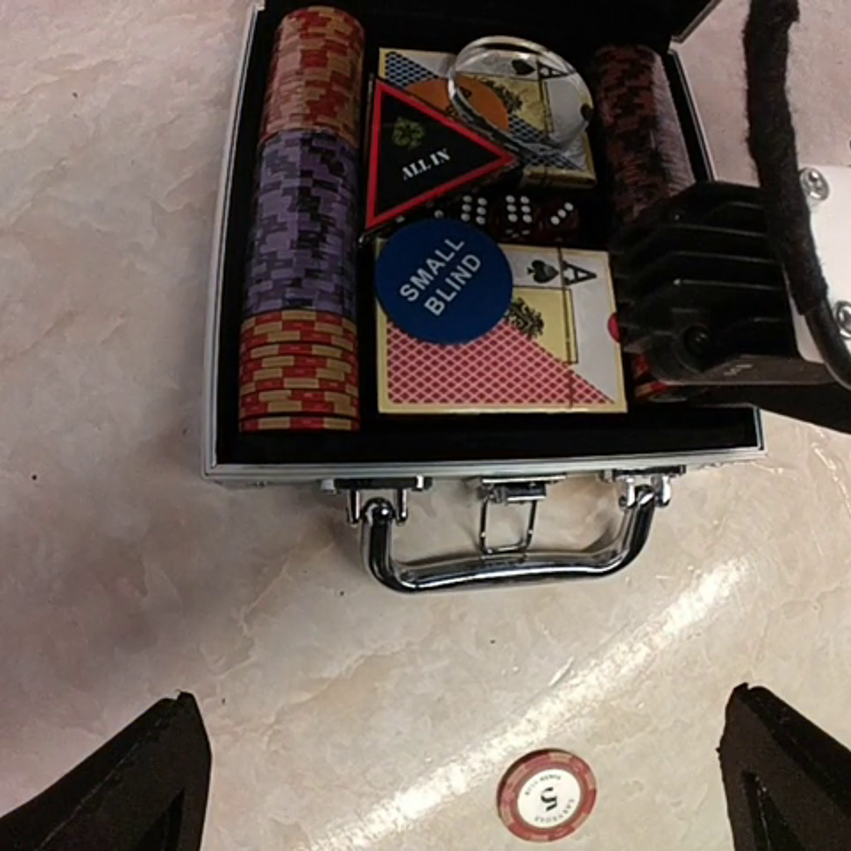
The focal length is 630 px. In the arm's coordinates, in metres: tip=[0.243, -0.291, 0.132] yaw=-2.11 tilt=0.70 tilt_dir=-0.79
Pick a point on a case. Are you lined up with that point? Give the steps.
Case: pixel (516, 452)
Going straight down, the gripper lands at: (388, 644)
Error right in the image: about 0.040 m
Error up in the image: about 0.064 m
Image right, in the arm's axes = (cos(yaw), sin(yaw)) = (cos(-2.11), sin(-2.11)) = (-0.513, -0.858)
Image up, in the arm's axes = (-sin(yaw), cos(yaw)) = (0.858, -0.513)
Move = error right * image right + error up * image up = 0.040 * (-0.513, -0.858) + 0.064 * (0.858, -0.513) = (0.034, -0.067) m
New position = tip + move = (0.243, -0.291) + (0.034, -0.067) = (0.277, -0.358) m
Length of the move = sqrt(0.034^2 + (-0.067)^2) = 0.075 m
Lined up (within 0.02 m)? 0.075 >= 0.02, so no
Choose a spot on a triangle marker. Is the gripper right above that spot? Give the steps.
Triangle marker: pixel (426, 155)
Going straight down, the gripper lands at: (388, 644)
Error right in the image: about 0.008 m
Error up in the image: about 0.171 m
Image right, in the arm's axes = (cos(yaw), sin(yaw)) = (cos(-2.11), sin(-2.11)) = (-0.513, -0.858)
Image up, in the arm's axes = (-sin(yaw), cos(yaw)) = (0.858, -0.513)
Move = error right * image right + error up * image up = 0.008 * (-0.513, -0.858) + 0.171 * (0.858, -0.513) = (0.143, -0.095) m
New position = tip + move = (0.243, -0.291) + (0.143, -0.095) = (0.386, -0.386) m
Length of the move = sqrt(0.143^2 + (-0.095)^2) = 0.172 m
Lined up (within 0.02 m)? 0.172 >= 0.02, so no
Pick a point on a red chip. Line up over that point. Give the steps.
Red chip: pixel (548, 793)
Going straight down, the gripper lands at: (388, 644)
Error right in the image: about 0.060 m
Error up in the image: about -0.064 m
Image right, in the arm's axes = (cos(yaw), sin(yaw)) = (cos(-2.11), sin(-2.11)) = (-0.513, -0.858)
Image up, in the arm's axes = (-sin(yaw), cos(yaw)) = (0.858, -0.513)
Move = error right * image right + error up * image up = 0.060 * (-0.513, -0.858) + (-0.064) * (0.858, -0.513) = (-0.086, -0.019) m
New position = tip + move = (0.243, -0.291) + (-0.086, -0.019) = (0.157, -0.310) m
Length of the move = sqrt((-0.086)^2 + (-0.019)^2) = 0.088 m
Lined up to begin with (within 0.02 m)? 0.088 >= 0.02, so no
